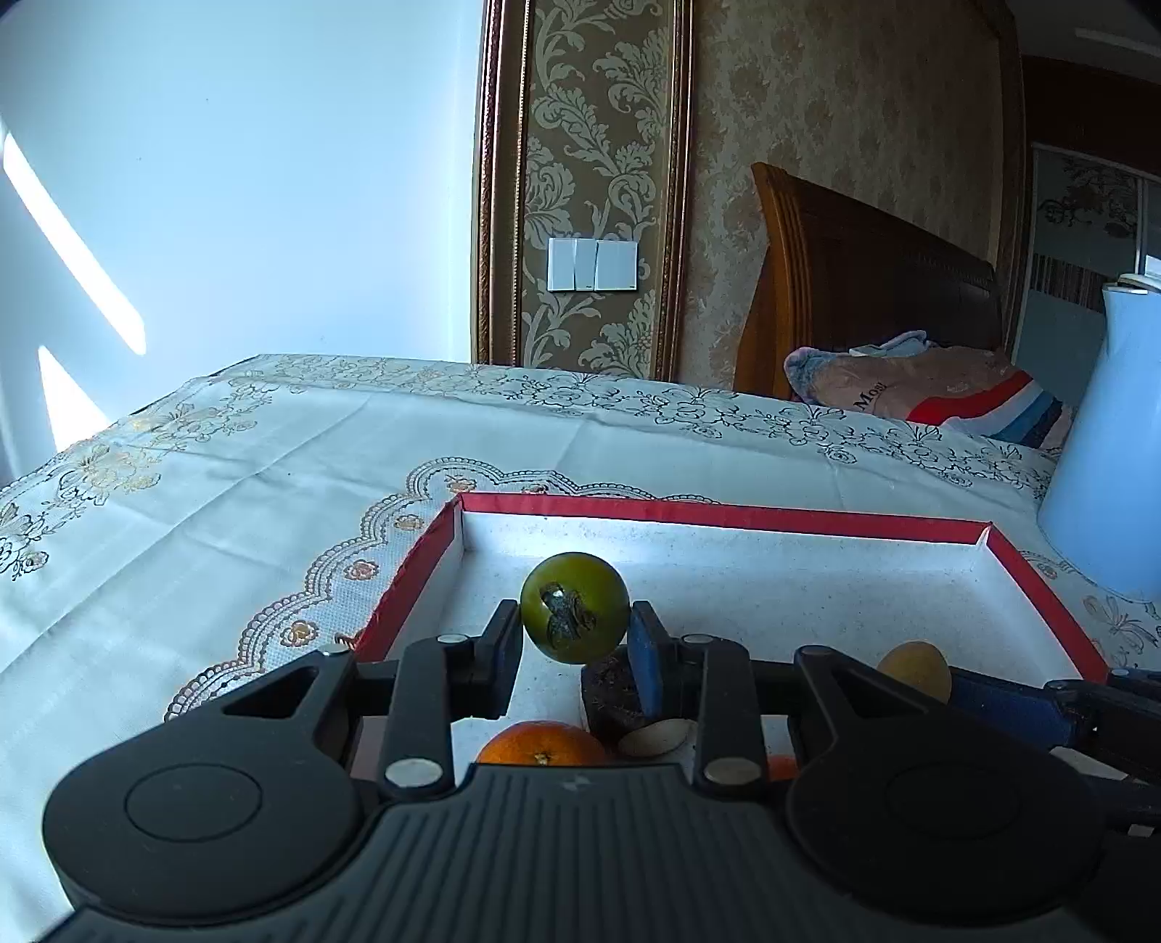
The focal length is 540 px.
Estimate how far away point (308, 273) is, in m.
0.713
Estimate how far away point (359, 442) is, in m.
0.402
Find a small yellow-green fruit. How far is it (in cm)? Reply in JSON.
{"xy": [913, 663], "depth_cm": 13.7}
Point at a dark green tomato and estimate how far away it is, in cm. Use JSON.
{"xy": [574, 600], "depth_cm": 14.0}
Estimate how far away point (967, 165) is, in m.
1.515
